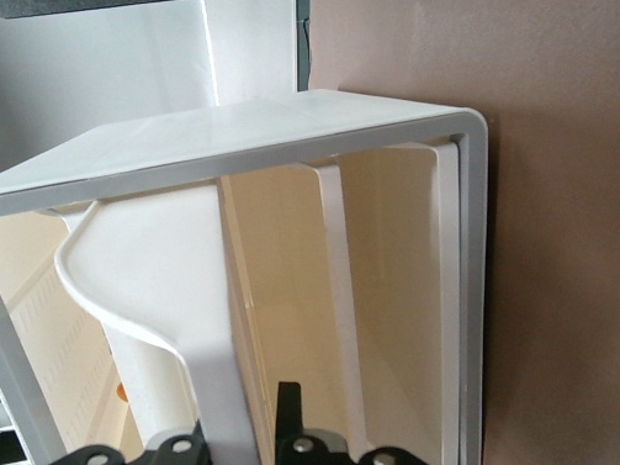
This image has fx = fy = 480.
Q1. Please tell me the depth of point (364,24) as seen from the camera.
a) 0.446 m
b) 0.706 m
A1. a

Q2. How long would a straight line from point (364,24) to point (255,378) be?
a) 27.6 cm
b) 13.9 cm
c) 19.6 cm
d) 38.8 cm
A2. d

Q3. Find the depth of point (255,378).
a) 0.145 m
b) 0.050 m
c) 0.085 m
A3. a

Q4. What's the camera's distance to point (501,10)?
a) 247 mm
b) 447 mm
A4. a

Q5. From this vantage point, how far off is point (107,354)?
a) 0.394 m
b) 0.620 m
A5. a

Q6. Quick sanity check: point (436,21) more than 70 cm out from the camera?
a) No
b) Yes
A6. a

